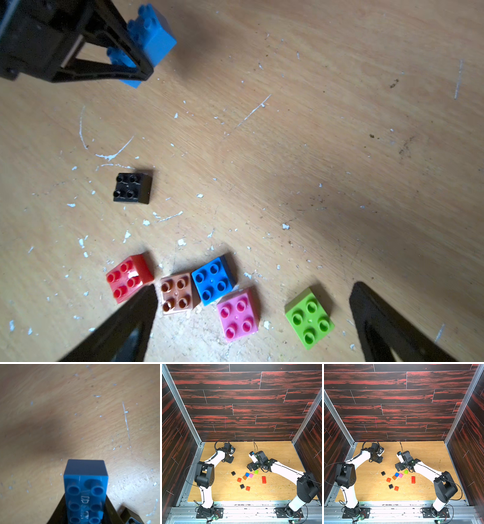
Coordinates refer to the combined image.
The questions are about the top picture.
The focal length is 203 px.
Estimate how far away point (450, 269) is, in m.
0.192
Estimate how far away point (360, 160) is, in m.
0.225
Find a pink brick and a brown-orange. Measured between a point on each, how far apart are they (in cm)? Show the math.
Pink brick: at (239, 313), depth ≈ 18.8 cm
Brown-orange: at (177, 293), depth ≈ 19.8 cm
Difference in the image plane ≈ 6.2 cm
Depth difference = 19.8 - 18.8 = 1.0 cm
Straight-line distance = √(difference in the image plane² + depth difference²) = √(6.2² + 1.0²) = 6.3 cm
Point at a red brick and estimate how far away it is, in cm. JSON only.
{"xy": [128, 277], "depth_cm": 20.7}
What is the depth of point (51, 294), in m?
0.233
